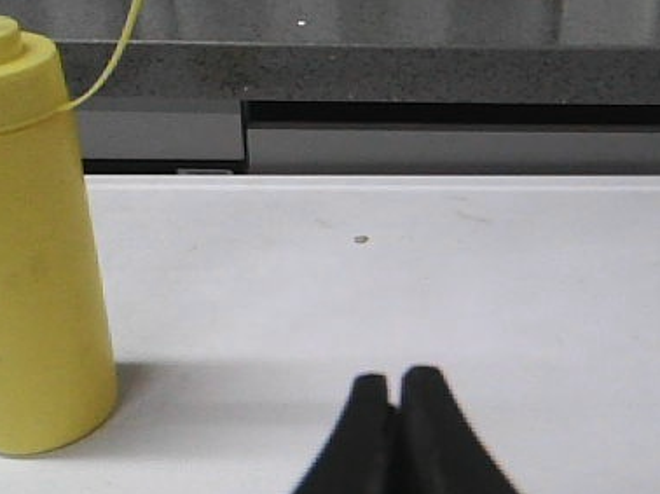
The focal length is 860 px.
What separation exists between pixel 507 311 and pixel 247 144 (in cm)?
24.4

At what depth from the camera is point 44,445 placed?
374 mm

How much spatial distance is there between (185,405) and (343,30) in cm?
30.2

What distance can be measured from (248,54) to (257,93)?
27 mm

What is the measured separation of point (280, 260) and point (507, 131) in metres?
0.20

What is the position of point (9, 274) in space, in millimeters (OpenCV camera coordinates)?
(-117, 10, 330)

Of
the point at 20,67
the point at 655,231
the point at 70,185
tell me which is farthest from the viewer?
the point at 655,231

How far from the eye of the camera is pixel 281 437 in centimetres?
38.2

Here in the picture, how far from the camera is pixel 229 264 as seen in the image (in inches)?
20.09

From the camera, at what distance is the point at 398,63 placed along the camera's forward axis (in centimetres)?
56.1

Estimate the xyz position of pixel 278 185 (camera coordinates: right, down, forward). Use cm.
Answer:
(-3.5, -4.2, 59.7)

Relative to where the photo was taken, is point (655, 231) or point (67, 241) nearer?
point (67, 241)

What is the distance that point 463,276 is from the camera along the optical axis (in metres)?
0.49

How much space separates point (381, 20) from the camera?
0.61m

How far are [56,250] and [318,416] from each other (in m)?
0.14

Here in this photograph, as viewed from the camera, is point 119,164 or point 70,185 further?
point 119,164

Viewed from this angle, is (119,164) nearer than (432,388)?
No

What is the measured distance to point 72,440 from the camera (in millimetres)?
378

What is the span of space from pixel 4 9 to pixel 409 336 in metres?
0.40

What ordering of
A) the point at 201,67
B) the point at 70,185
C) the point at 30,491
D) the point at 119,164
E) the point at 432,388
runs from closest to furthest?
the point at 432,388 < the point at 70,185 < the point at 30,491 < the point at 201,67 < the point at 119,164

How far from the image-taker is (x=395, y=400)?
1.058ft

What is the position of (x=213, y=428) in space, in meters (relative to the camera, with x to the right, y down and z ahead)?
(-0.050, 0.079, 0.389)

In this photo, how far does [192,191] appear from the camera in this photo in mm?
594
